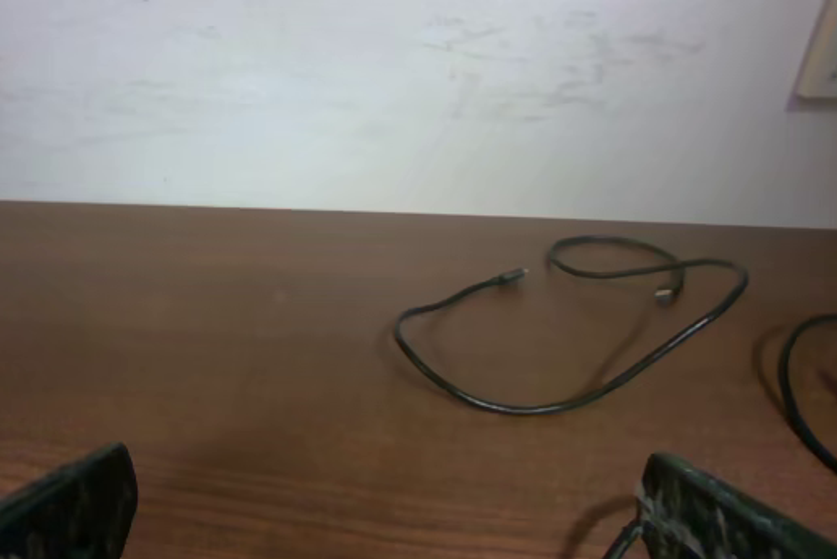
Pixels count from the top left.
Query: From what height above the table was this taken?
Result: ~0.25 meters
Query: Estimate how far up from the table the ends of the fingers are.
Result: ~0.17 meters
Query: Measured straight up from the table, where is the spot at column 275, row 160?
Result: ~0.06 meters
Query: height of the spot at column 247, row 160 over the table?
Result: ~0.06 meters
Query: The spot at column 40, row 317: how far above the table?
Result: ~0.00 meters
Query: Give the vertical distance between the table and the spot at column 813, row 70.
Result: ~0.16 meters
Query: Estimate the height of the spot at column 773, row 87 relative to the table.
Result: ~0.15 meters
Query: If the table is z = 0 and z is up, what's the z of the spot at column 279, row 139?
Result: ~0.09 meters
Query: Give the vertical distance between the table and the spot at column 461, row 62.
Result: ~0.17 meters
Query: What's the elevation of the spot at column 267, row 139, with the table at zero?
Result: ~0.09 meters
